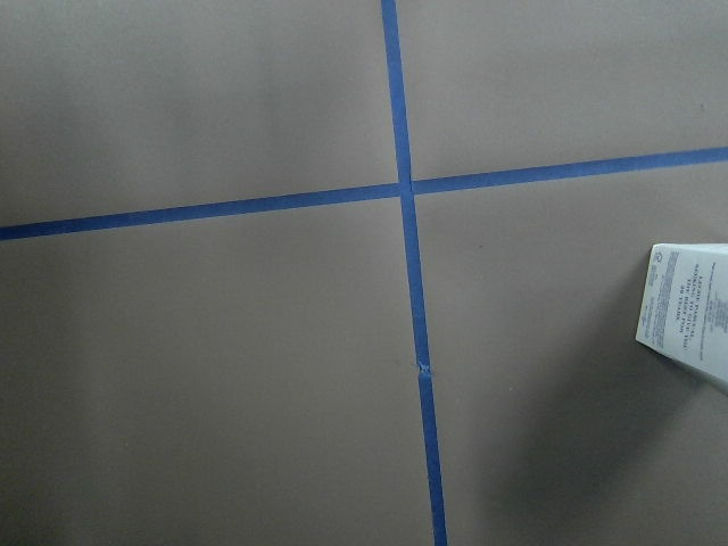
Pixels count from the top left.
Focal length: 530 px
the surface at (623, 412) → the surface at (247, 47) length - 37.5 centimetres
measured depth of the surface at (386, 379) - 39.3 centimetres
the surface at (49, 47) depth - 37.5 centimetres
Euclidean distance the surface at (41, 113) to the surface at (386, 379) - 31.7 centimetres
